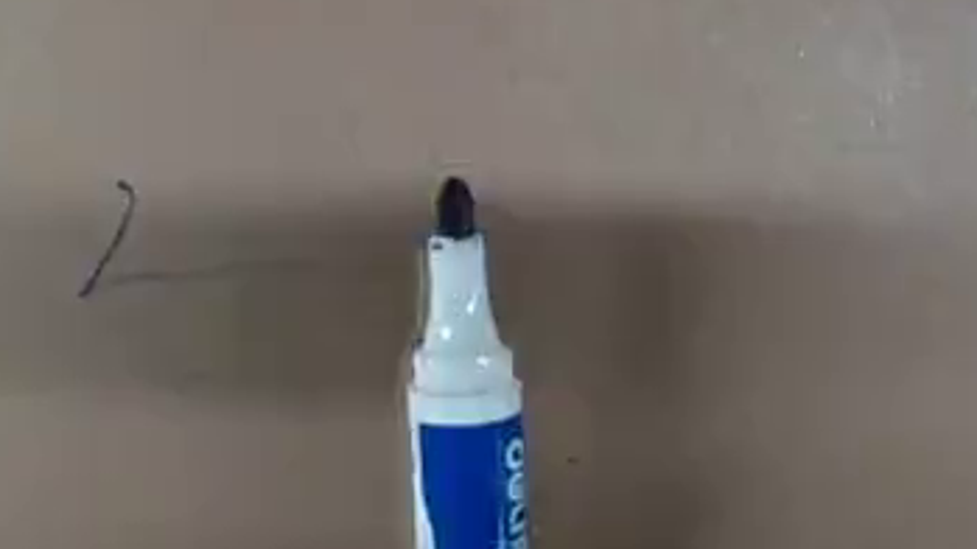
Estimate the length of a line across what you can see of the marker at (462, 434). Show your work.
True span: about 1.4 cm
Edge pixels: (413, 437), (522, 431)
Span in pixels = sqrt((522 - 413)^2 + (437 - 431)^2) = 109 px
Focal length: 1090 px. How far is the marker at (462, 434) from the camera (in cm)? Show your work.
Distance = focal length * true span / span in pixels = 1090 * 1.4 / 109 = 14.0 cm
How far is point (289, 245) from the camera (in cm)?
17.3
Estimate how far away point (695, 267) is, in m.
0.166
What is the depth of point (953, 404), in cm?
16.3
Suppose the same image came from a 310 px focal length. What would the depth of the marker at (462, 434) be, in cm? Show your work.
Distance = focal length * true span / span in pixels = 310 * 1.4 / 109 = 4.0 cm
